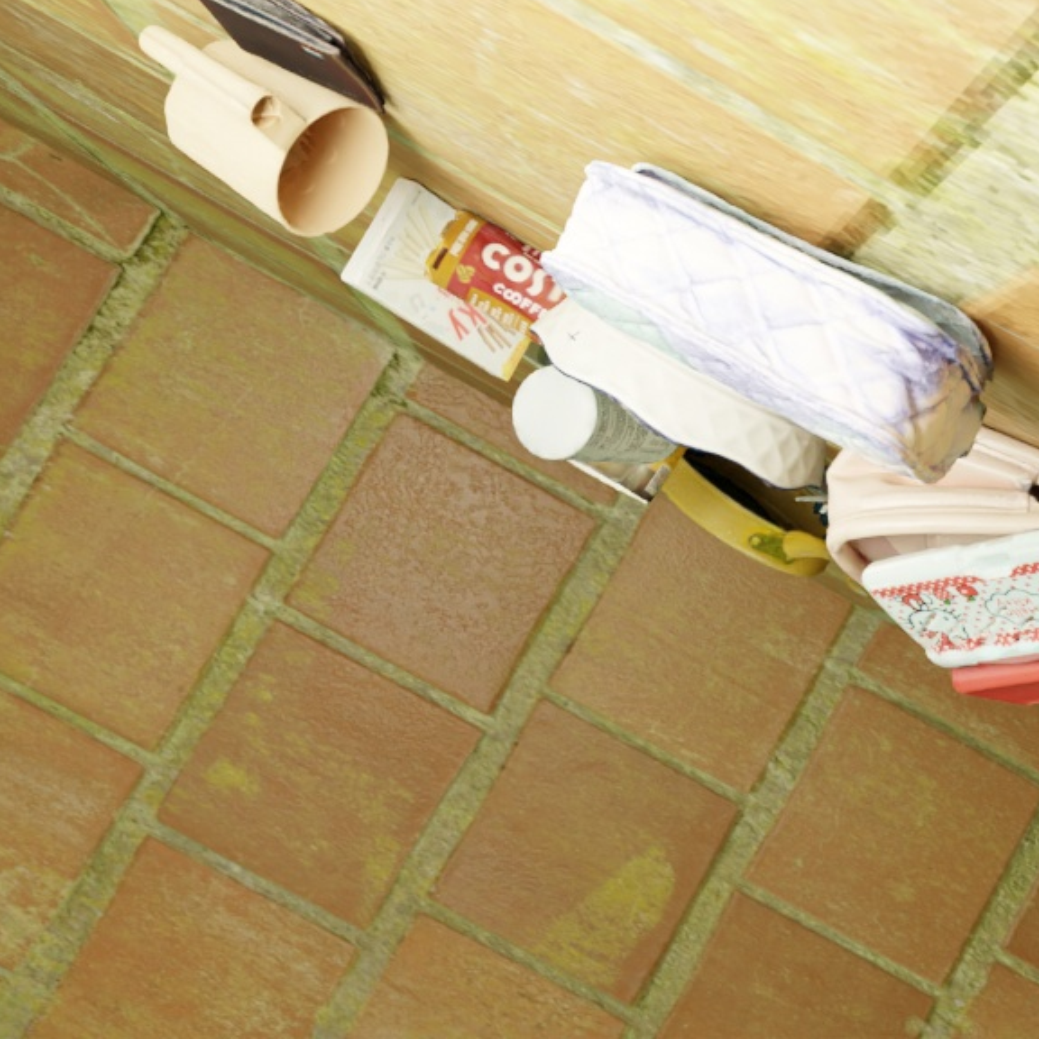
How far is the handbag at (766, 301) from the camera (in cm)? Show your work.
Edge pixels: (567, 221), (982, 417)
True size ≈ 20.4 cm
Size in pixels = √((982 - 567)² + (417 - 221)²) = 459 px
Focal length ≈ 1660 px
Depth = focal length · true size / size in pixels = 1660 · 20.4 / 459 = 73.8 cm
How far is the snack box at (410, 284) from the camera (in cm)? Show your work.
Edge pixels: (362, 235), (531, 340)
True size ≈ 14.5 cm
Size in pixels = √((531 - 362)² + (340 - 235)²) = 199 px
Depth = focal length · true size / size in pixels = 1660 · 14.5 / 199 = 121.0 cm
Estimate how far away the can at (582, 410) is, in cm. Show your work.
Edge pixels: (519, 385), (668, 458)
True size ≈ 10.7 cm
Size in pixels = √((668 - 519)² + (458 - 385)²) = 166 px
Depth = focal length · true size / size in pixels = 1660 · 10.7 / 166 = 107.0 cm
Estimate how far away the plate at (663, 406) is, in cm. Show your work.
Edge pixels: (537, 323), (822, 482)
True size ≈ 20.3 cm
Size in pixels = √((822 - 537)² + (482 - 323)²) = 326 px
Depth = focal length · true size / size in pixels = 1660 · 20.3 / 326 = 103.4 cm
